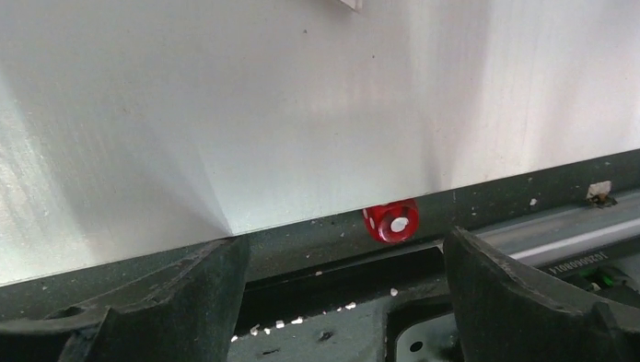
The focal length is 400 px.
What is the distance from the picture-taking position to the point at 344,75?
119 mm

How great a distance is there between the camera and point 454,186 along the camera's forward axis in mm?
149

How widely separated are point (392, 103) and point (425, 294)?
88 mm

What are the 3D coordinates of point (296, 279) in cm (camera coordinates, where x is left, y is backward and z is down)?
(0.9, -16.5, 4.1)

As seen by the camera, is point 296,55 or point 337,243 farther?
point 337,243

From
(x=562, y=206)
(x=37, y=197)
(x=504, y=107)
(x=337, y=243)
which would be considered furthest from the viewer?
(x=562, y=206)

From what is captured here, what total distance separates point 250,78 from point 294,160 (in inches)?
1.13

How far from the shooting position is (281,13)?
4.20 inches

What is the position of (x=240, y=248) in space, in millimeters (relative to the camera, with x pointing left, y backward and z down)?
(27, -138, 23)

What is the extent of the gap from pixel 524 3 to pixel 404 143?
5.9 cm

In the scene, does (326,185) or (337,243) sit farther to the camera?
(337,243)

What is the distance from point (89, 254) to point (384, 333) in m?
0.117

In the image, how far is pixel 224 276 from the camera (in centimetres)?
12.1

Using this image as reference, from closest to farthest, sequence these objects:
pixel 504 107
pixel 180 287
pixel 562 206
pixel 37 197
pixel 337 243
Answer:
pixel 180 287, pixel 37 197, pixel 504 107, pixel 337 243, pixel 562 206

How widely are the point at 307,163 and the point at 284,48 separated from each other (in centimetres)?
3.6

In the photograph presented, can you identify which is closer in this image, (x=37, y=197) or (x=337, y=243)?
(x=37, y=197)

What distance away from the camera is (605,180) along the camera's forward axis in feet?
0.651

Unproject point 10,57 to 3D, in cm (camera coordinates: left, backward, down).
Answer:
(7.1, -9.6, -2.8)

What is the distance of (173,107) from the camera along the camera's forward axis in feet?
0.362

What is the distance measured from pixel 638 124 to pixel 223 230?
178 mm

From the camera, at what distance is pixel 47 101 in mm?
102

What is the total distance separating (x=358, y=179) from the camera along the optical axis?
0.447 ft

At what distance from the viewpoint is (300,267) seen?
6.60 inches
